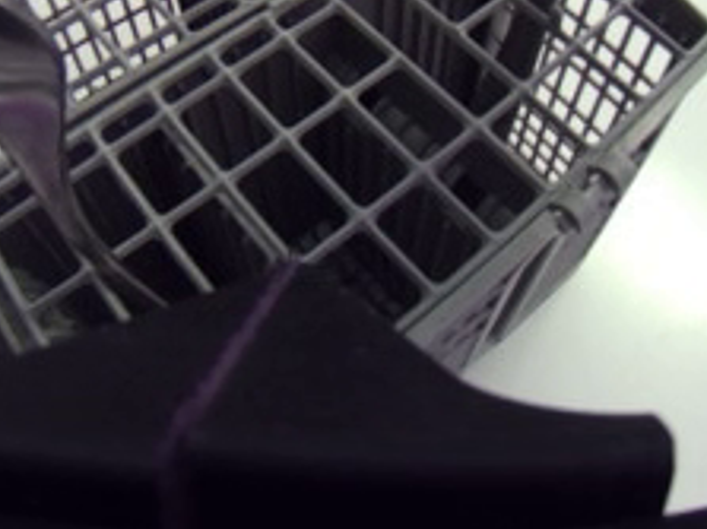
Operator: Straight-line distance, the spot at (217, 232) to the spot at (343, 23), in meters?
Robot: Roughly 0.051 meters.
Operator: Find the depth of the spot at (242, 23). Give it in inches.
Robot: 5.5 inches.
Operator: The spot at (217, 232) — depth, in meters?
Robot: About 0.135 meters.
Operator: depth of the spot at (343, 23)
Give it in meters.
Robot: 0.144 meters from the camera.
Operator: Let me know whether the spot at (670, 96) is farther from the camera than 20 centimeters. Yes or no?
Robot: no
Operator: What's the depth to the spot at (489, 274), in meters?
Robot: Somewhere near 0.125 meters.
